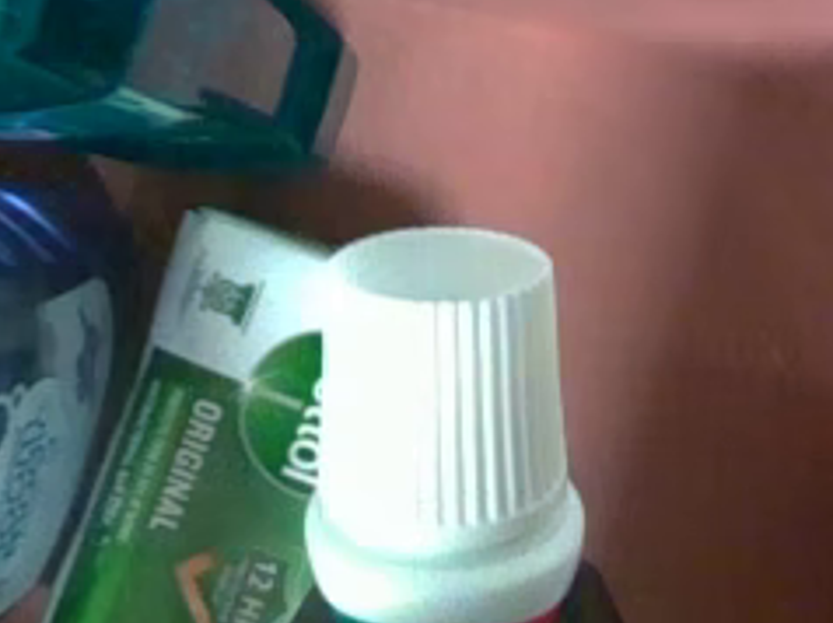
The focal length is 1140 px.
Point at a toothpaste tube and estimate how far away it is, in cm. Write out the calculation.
Position in the image: (449, 509)
Opposite edges: (306, 540), (579, 540)
Size in the image = 579 - 306 = 273 px
Physical size: about 2.0 cm
Depth = focal length * physical size / size in the image = 1140 * 2.0 / 273 = 8.4 cm
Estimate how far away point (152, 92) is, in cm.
10.2
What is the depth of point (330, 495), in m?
0.081
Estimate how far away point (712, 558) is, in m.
0.211
